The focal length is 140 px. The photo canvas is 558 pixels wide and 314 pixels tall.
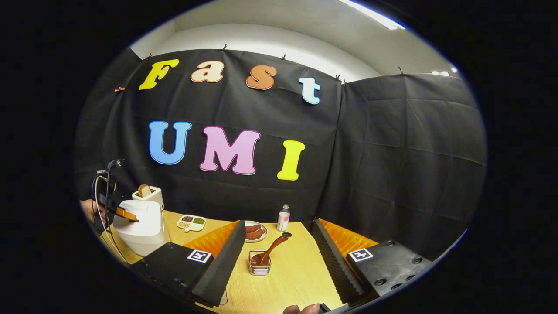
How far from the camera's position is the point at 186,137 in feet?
2.347

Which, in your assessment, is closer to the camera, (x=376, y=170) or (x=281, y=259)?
(x=281, y=259)

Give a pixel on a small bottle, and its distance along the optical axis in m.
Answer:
(283, 218), 0.675 m

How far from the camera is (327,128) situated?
1.061 m

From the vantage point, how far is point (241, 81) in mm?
799

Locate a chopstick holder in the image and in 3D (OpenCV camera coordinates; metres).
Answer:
(260, 264), at (-0.071, 0.418, 0.360)

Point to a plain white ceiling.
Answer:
[283, 26]

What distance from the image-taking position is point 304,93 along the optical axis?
0.981m

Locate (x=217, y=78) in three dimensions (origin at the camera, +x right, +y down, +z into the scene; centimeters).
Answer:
(-43.1, -63.5, 73.4)

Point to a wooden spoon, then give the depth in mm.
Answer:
(271, 249), 410 mm

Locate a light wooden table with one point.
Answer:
[297,270]

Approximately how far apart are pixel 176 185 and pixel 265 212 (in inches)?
25.45

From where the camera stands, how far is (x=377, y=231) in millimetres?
597

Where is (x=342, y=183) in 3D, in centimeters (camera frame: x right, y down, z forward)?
(46.3, 19.5, 95.1)

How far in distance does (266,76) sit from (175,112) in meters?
0.705

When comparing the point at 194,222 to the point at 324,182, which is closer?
the point at 194,222

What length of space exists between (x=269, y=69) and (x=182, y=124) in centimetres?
78.3

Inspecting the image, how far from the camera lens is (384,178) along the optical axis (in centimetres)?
68.9

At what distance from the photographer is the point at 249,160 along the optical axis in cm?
85.8

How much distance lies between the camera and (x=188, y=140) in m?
0.722

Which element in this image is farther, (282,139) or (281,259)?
(282,139)

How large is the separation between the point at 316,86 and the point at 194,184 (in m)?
1.272
